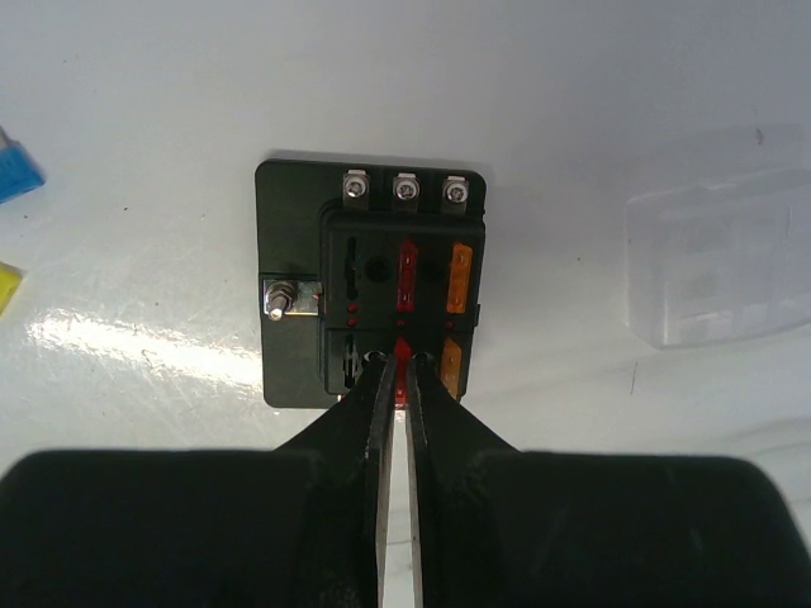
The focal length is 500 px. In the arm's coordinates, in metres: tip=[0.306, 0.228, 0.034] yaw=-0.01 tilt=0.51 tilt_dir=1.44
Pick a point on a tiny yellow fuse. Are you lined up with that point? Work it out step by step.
Tiny yellow fuse: at (9, 279)
Spot straight below the gripper: (388, 331)
Gap right in the image: about -0.118 m
Gap up in the image: about 0.024 m
Image right, in the arm's axes = (cos(yaw), sin(yaw)) = (cos(-0.01), sin(-0.01)) = (1.000, -0.010)
Image up, in the arm's axes = (-sin(yaw), cos(yaw)) = (0.010, 1.000)
Move = gap right * image right + gap up * image up = -0.118 * (1.000, -0.010) + 0.024 * (0.010, 1.000) = (-0.118, 0.025) m
Target = tip + move = (0.306, 0.228) + (-0.118, 0.025) = (0.188, 0.253) m
Distance to move = sqrt((-0.118)^2 + 0.025^2) = 0.121 m
Lined up (within 0.02 m)? 0.121 >= 0.02, so no
